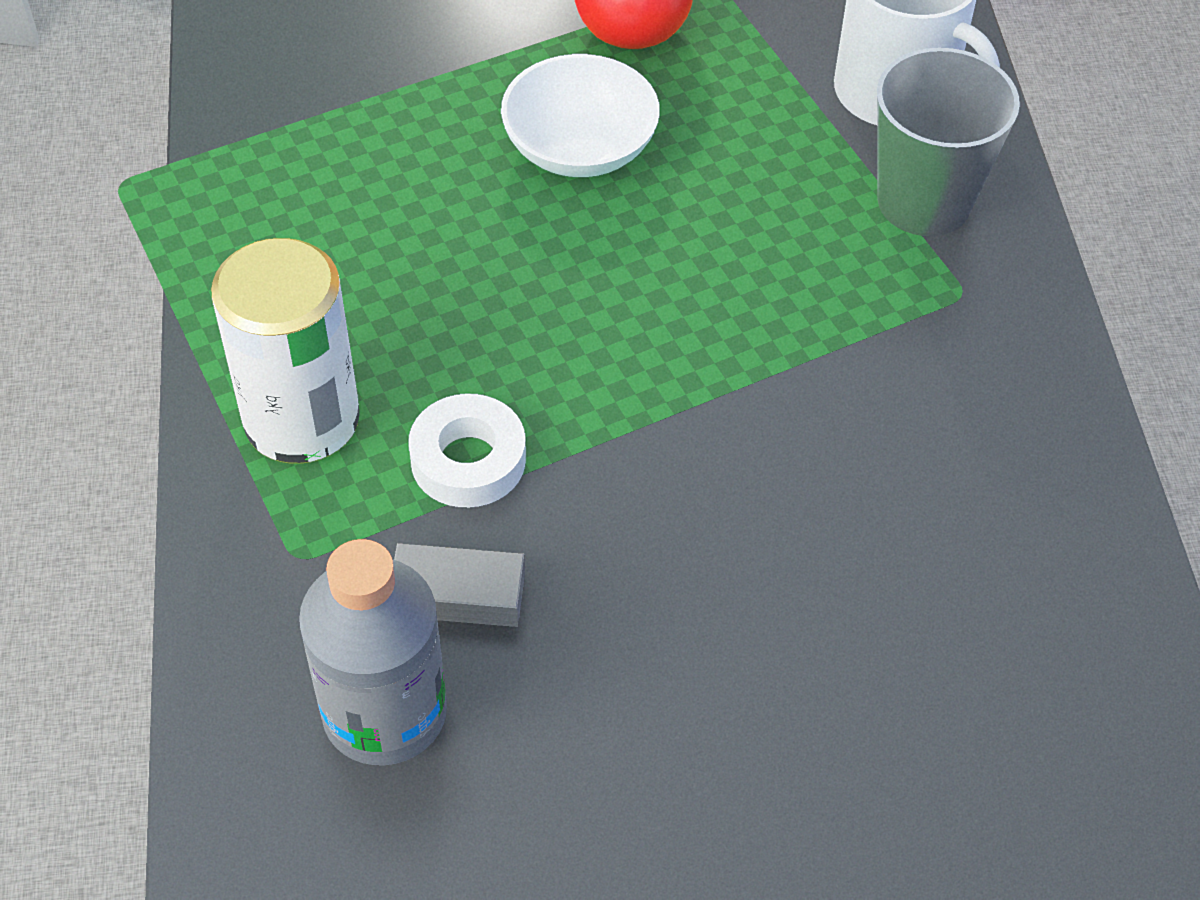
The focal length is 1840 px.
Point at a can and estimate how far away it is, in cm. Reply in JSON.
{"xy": [287, 349], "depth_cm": 95.0}
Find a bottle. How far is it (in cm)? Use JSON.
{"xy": [374, 655], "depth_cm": 85.0}
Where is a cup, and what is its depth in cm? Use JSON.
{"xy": [945, 113], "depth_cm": 114.1}
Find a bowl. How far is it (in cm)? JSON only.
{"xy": [580, 114], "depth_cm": 119.6}
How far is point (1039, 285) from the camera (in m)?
1.122
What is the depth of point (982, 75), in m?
1.111
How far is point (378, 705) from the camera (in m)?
0.878
